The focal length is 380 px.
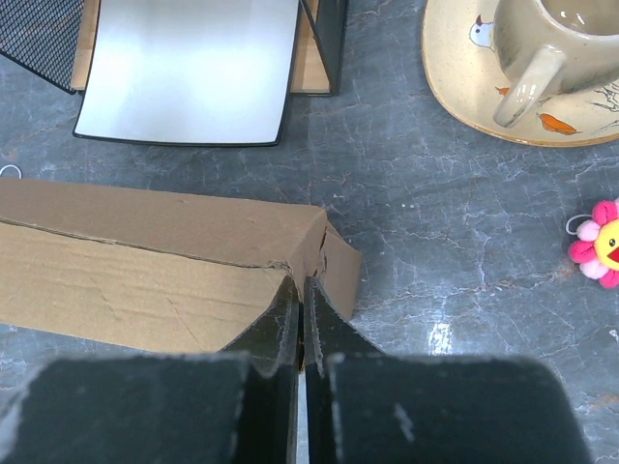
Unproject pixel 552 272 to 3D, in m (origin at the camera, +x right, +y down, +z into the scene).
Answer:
(0.194, 0.031, 0.297)

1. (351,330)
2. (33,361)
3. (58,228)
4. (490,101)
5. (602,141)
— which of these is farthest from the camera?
(33,361)

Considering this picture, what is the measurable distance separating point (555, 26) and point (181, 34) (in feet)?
1.030

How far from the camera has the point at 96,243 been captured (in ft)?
0.533

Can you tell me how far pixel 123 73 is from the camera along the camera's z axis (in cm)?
37.1

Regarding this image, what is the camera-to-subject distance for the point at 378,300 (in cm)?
32.6

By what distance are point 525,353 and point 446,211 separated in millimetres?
128

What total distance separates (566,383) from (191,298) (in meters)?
0.294

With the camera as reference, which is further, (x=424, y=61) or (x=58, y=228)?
(x=424, y=61)

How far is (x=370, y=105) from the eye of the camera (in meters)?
0.343

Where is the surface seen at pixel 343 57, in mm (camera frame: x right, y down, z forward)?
(34, -164, 352)

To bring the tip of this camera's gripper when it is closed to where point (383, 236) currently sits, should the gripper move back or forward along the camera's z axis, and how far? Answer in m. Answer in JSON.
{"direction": "forward", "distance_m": 0.181}

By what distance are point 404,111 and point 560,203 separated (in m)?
0.148

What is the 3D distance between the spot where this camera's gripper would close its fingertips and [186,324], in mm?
55

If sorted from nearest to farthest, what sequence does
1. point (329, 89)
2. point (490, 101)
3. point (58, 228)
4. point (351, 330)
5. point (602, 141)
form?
point (351, 330) < point (58, 228) < point (602, 141) < point (490, 101) < point (329, 89)

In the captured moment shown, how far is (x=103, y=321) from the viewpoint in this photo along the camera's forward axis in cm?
17.6

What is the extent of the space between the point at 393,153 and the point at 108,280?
251mm

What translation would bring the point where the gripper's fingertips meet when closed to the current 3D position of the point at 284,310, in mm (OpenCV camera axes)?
(-5, 1, -42)

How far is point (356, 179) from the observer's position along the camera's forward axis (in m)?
0.340

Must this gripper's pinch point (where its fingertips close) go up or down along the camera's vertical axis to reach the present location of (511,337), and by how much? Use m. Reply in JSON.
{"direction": "down", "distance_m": 0.063}

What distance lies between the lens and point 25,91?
1.433ft

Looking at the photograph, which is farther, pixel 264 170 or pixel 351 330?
pixel 264 170

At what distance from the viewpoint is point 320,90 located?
0.341 metres

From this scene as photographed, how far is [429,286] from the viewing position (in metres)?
0.317

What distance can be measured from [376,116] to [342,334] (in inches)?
11.31

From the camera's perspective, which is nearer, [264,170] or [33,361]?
[264,170]

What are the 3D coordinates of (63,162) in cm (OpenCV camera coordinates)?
(-27.1, -7.8, 41.5)
